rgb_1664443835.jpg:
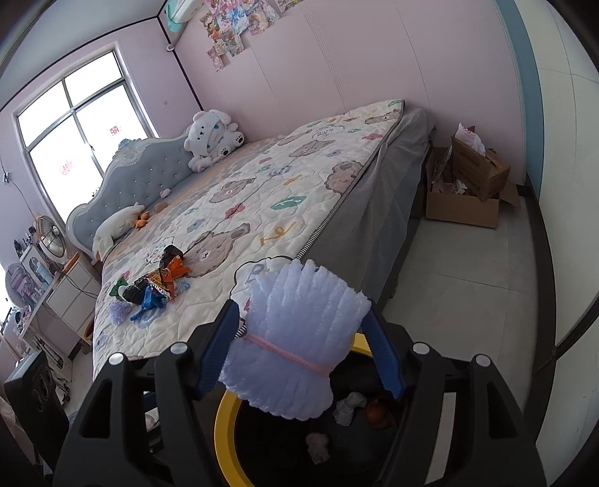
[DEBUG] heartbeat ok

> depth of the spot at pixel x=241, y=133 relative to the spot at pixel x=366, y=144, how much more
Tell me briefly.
About 1472 mm further away.
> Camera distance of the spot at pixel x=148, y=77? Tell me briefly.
Estimated at 1677 mm.
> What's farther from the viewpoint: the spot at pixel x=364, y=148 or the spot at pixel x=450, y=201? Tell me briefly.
the spot at pixel x=450, y=201
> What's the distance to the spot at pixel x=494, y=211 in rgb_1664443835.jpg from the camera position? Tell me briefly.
863 mm from the camera.
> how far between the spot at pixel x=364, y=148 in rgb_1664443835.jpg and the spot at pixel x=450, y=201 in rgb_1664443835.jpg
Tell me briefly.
About 659 mm.
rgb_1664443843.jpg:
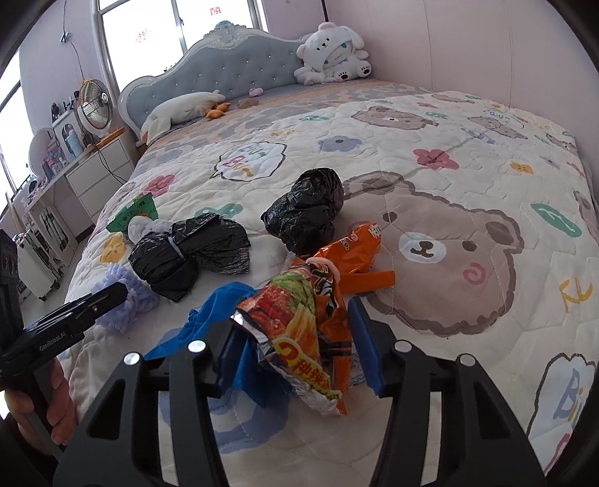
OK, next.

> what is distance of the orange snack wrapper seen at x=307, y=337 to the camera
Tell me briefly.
That's 91 mm.
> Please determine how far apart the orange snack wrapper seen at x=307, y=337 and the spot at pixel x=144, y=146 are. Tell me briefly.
About 2036 mm, straight-line.
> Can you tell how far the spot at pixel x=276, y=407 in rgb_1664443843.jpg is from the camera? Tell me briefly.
The spot at pixel x=276, y=407 in rgb_1664443843.jpg sits about 114 mm away.
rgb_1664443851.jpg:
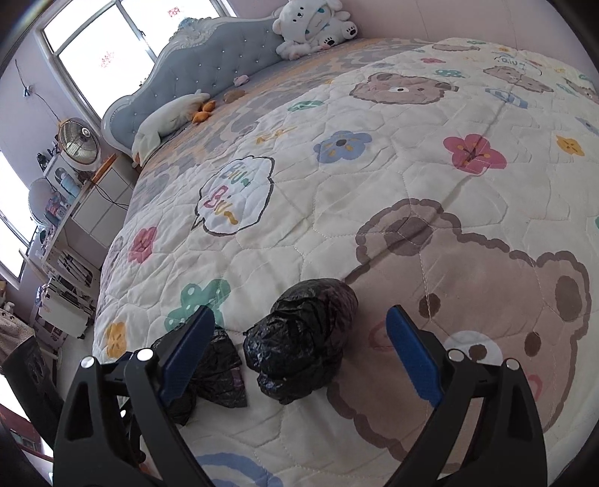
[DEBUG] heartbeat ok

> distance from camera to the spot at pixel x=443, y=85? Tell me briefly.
Looks like 325 mm.
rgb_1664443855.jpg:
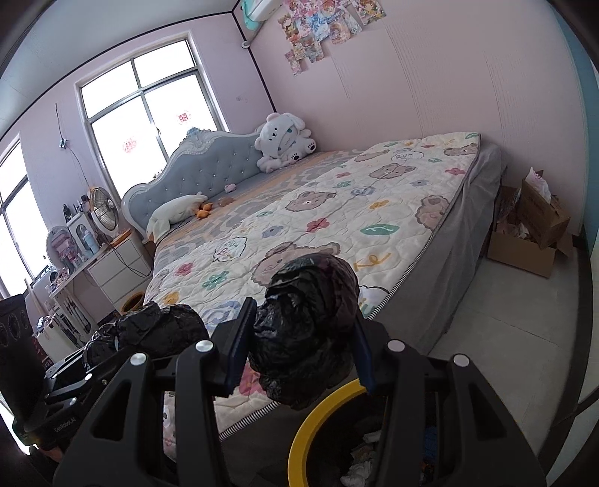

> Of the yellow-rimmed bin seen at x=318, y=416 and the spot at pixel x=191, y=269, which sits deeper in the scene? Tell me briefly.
The spot at pixel x=191, y=269 lies farther out.
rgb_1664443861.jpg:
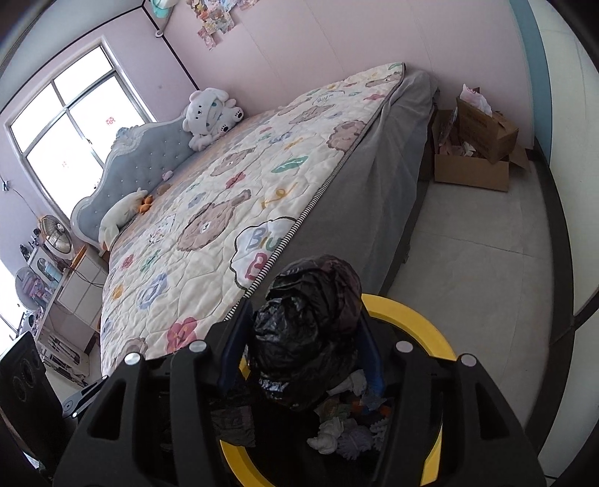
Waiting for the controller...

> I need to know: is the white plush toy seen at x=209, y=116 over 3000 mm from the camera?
nope
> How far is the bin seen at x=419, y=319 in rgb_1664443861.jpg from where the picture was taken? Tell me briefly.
That's 204 mm.
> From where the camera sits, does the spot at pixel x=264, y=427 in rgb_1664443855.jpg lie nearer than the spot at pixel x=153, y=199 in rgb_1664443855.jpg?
yep
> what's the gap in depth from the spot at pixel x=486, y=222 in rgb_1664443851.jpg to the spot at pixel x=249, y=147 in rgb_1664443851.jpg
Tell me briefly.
My estimate is 261 mm.
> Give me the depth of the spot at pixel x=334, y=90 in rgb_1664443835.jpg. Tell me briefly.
Roughly 1353 mm from the viewpoint.
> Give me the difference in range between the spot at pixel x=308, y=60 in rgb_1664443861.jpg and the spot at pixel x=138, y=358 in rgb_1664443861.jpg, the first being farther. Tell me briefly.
The spot at pixel x=308, y=60 in rgb_1664443861.jpg is 1218 mm farther back.
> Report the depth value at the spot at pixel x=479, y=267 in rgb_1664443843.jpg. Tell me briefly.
Depth: 158 mm.
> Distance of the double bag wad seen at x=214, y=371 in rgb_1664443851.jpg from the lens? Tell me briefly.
Its depth is about 154 mm.
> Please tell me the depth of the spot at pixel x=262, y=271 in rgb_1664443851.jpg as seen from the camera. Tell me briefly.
Maybe 215 mm.
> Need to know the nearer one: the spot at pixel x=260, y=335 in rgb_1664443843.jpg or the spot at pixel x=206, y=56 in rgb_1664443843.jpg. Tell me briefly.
Going with the spot at pixel x=260, y=335 in rgb_1664443843.jpg.
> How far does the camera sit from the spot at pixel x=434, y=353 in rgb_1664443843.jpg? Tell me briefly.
Roughly 121 mm.
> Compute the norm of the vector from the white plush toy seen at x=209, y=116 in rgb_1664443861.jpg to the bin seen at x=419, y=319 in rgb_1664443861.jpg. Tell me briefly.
My estimate is 2424 mm.
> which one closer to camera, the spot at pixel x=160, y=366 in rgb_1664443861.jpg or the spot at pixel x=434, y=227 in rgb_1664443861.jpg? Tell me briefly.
The nearer one is the spot at pixel x=160, y=366 in rgb_1664443861.jpg.
